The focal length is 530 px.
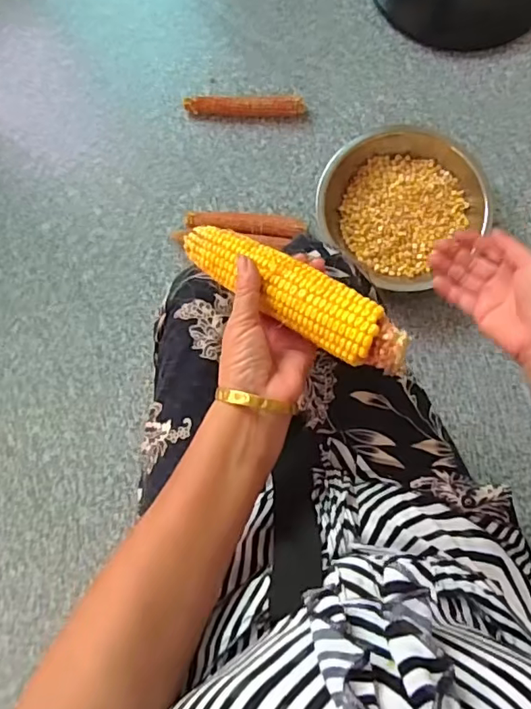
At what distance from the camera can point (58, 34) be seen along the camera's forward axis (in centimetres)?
107.1

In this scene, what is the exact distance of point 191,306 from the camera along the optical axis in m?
0.485

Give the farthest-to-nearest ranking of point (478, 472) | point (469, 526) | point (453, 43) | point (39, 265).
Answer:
point (453, 43), point (39, 265), point (478, 472), point (469, 526)

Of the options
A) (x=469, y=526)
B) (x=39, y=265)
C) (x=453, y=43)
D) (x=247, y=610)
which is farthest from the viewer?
(x=453, y=43)

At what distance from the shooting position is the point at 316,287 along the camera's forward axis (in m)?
0.389

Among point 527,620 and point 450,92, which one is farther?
point 450,92

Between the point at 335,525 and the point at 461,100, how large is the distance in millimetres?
851

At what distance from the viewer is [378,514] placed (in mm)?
399

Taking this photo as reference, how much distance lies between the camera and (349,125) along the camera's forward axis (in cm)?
93.6

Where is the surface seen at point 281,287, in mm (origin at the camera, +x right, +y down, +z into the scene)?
(13, -51, 396)

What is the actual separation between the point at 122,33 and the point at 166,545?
1.037m

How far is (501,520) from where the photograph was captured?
1.401 ft

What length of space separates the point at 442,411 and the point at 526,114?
56.5cm

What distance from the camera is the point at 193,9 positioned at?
1.010m

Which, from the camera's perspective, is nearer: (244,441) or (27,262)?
(244,441)

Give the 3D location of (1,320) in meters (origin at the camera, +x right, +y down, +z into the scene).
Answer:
(-0.451, -0.065, 0.972)

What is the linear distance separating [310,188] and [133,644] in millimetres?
778

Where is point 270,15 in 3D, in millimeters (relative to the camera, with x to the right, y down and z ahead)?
(10, -658, 972)

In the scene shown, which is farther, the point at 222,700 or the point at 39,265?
the point at 39,265

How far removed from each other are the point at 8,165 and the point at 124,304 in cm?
36.4

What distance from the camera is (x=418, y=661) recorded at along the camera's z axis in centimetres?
21.7

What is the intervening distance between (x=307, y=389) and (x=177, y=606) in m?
0.199

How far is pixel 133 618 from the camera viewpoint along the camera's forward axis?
32.5cm
